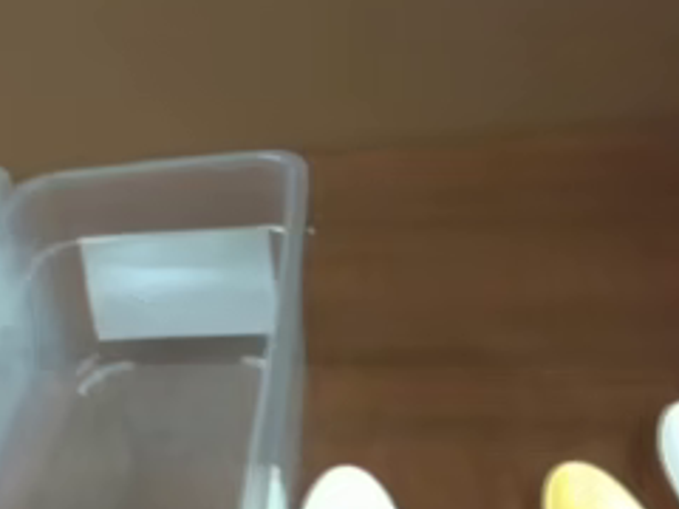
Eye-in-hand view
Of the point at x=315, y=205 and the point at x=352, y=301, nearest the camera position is the point at x=352, y=301.
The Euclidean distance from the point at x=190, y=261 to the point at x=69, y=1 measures 0.264 meters.
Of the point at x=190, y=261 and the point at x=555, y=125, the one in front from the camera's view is the point at x=190, y=261.
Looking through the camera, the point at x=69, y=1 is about 0.588 meters away.
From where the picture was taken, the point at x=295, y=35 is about 0.602 meters away.
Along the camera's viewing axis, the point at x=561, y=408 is 0.387 meters out.
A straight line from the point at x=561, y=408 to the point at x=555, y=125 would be 0.274 meters long.
